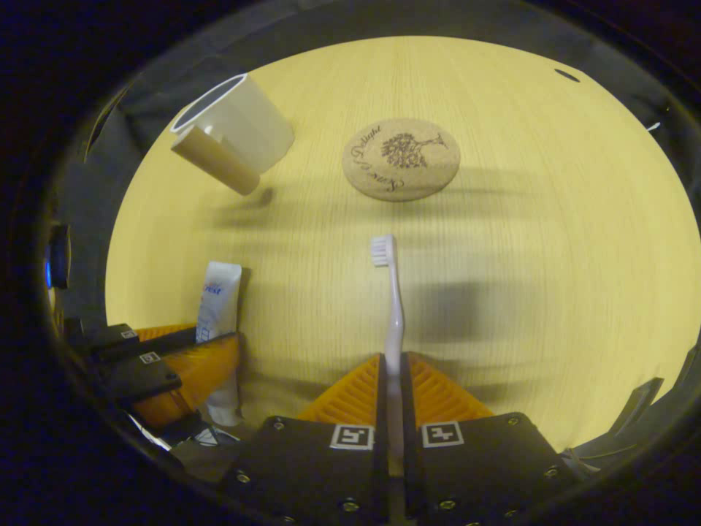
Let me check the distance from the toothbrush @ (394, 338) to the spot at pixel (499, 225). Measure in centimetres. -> About 11.4 centimeters.
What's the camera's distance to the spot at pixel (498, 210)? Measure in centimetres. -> Roughly 14.0 centimeters from the viewpoint.
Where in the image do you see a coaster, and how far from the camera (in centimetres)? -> (400, 159), 16.4 centimeters
